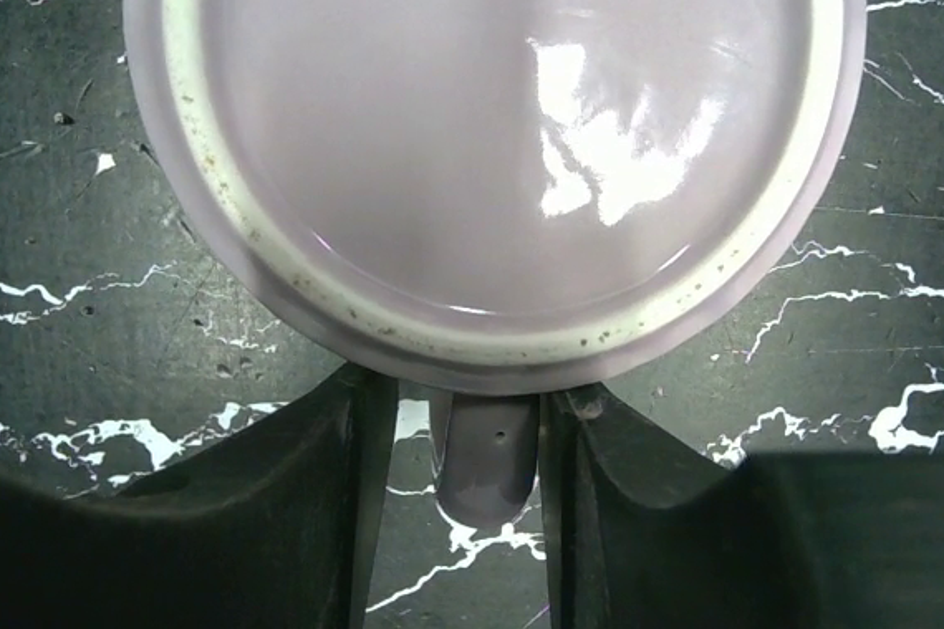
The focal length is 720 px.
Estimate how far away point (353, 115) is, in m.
0.10
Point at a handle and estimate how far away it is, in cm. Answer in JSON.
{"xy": [481, 426], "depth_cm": 11.7}
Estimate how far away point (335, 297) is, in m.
0.10
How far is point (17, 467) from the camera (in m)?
0.19
